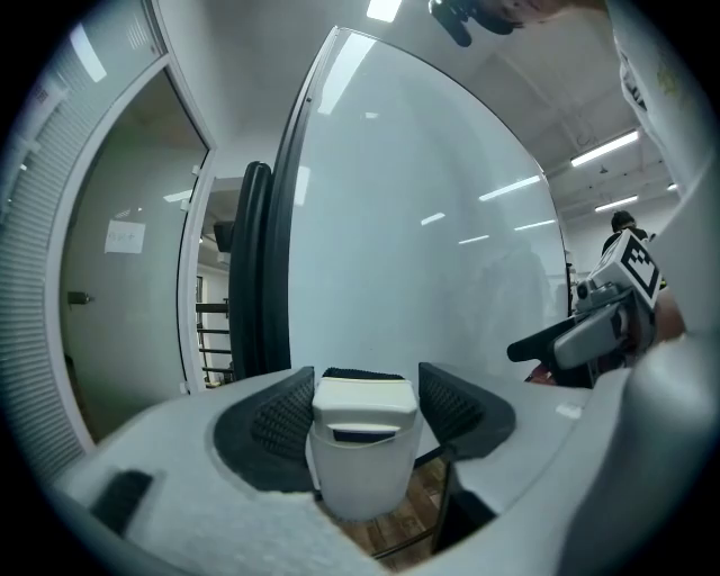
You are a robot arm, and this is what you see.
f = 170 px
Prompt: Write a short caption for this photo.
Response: A fisheye view from a gripper holding a small object in front of a large glossy white board.

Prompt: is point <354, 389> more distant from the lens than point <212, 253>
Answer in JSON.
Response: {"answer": false}

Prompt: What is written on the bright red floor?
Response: The floor isn't red; it's brown and wood-patterned.

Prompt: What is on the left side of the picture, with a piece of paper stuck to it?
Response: A glass door

